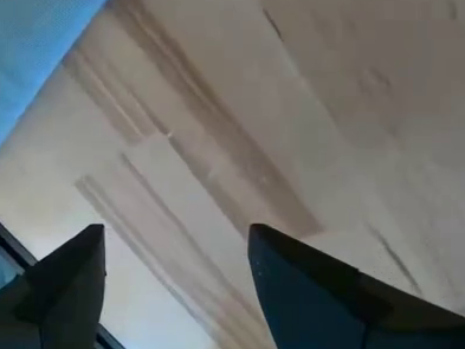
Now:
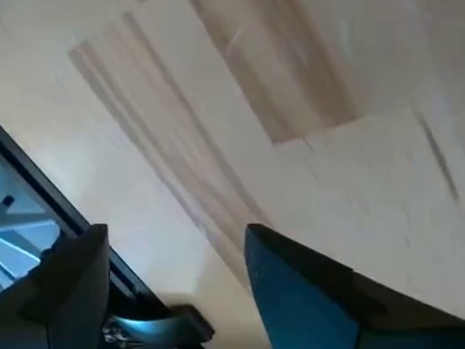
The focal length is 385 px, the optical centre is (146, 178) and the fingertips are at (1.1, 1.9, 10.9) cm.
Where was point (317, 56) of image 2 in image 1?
[280, 184]
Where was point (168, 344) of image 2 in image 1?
out of view
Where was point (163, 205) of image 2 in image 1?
[164, 304]
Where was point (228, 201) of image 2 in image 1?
[223, 300]
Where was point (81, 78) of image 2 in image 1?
[85, 201]
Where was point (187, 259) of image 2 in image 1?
out of view
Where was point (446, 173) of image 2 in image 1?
[407, 273]
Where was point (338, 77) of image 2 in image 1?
[300, 199]
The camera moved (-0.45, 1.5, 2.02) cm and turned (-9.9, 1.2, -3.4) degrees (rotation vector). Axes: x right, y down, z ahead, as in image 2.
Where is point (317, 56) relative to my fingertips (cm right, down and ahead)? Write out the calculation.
Same point in image 1: (280, 184)
Lens distortion: small
Without the rotation = (280, 184) rotated by (9.9, -1.2, 3.4) degrees = (274, 125)
Parallax in y = 125 - 56 = 69 px
Pixels from centre = 125 - 178 = -53 px
Depth = (focal length · move down - pixels from centre · move ahead) / parallax = (385 · 1.5 - (-53) · 2.02) / 69 = (577.5 - (-107.06)) / 69 = 684.56 / 69 = 9.9 cm
Right of the camera = (x - centre x) · depth / focal length = (317 - 146) · 9.9 / 385 = 4.4 cm
Down from the camera = (y - centre y) · depth / focal length = (56 - 178) · 9.9 / 385 = -3.1 cm
From the fingertips = (right, down, depth) - fingertips = (4.4, -3.1, 9.9) - (1.1, 1.9, 10.9) = (3.3, -5.0, -1.0) cm
Would closing now pinch that exact spot? no
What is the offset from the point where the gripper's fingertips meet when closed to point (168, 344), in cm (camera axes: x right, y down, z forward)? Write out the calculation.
Same point in image 1: out of view, so can't triangulate
Depth ≈ 22.0 cm
Right of the camera = (x - centre x) · depth / focal length = (168 - 146) · 22.0 / 385 = 1.3 cm
Down from the camera = (y - centre y) · depth / focal length = (344 - 178) · 22.0 / 385 = 9.5 cm
From the fingertips = (right, down, depth) - fingertips = (1.3, 9.5, 22.0) - (1.1, 1.9, 10.9) = (0.2, 7.6, 11.1) cm
Would closing now pinch that exact spot? no
